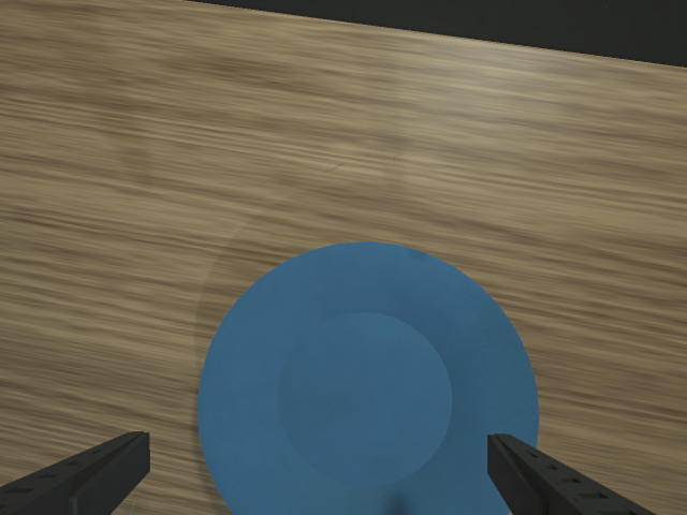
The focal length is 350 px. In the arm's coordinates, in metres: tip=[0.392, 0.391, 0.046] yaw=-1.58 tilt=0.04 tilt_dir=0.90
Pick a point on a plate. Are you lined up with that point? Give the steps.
Plate: pixel (363, 388)
Going straight down, the gripper lands at: (332, 385)
Error right in the picture ≈ 0.014 m
Error up in the picture ≈ -0.001 m
Picture right, in the arm's axes = (cos(yaw), sin(yaw)) = (cos(-1.58), sin(-1.58)) = (-0.009, -1.000)
Picture up, in the arm's axes = (-sin(yaw), cos(yaw)) = (1.000, -0.009)
Move = error right × picture right + error up × picture up = 0.014 × (-0.009, -1.000) + (-0.001) × (1.000, -0.009) = (-0.001, -0.014) m
New position = tip + move = (0.392, 0.391) + (-0.001, -0.014) = (0.391, 0.377) m
Length of the move = √((-0.001)² + (-0.014)²) = 0.014 m
Lined up (within 0.02 m)? 0.014 < 0.02, so yes
